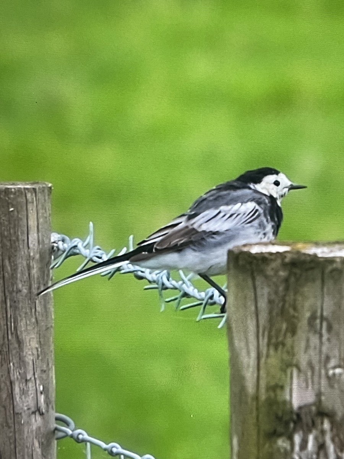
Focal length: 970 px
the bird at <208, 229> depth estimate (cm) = 56.8
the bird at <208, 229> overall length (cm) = 17.0
